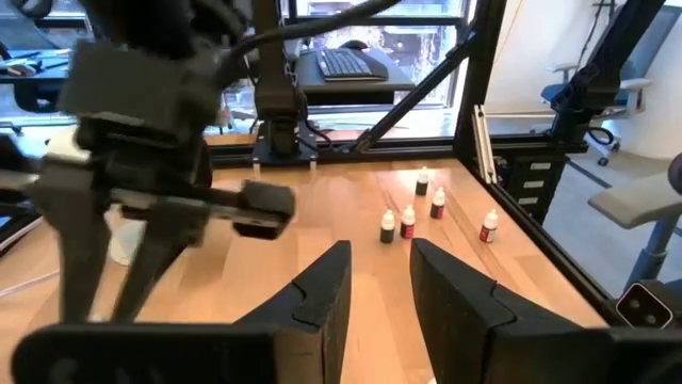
* **depth to point [18, 301] (inches):** 15.3
* **point [320, 137] / point [617, 133] distance (inches):** 122.4
* **point [520, 169] or point [617, 133] farther away:** point [617, 133]
